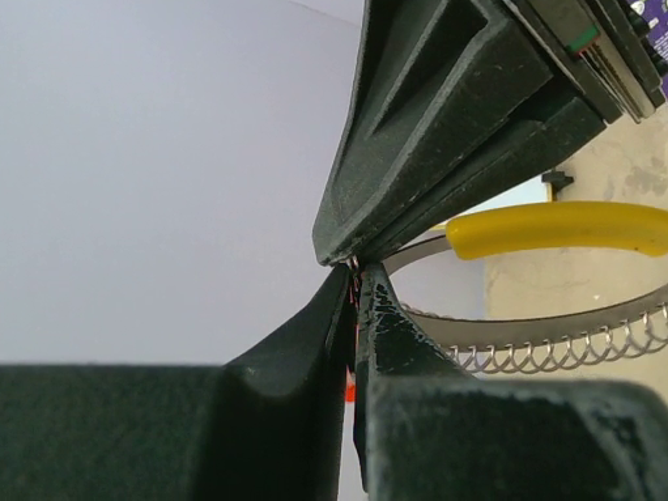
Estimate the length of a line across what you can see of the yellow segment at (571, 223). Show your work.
Physical span ≈ 1.2 cm
Edges: (571, 202), (572, 246)
Span in pixels = sqrt((572 - 571)^2 + (246 - 202)^2) = 44 px
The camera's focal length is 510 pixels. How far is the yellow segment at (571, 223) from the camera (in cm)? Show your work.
Distance = focal length * physical span / span in pixels = 510 * 1.2 / 44 = 13.9 cm
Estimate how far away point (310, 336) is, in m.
0.09
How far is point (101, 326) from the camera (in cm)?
56.4
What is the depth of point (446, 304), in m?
0.78
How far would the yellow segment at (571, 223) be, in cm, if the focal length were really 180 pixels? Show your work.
Distance = focal length * physical span / span in pixels = 180 * 1.2 / 44 = 4.9 cm
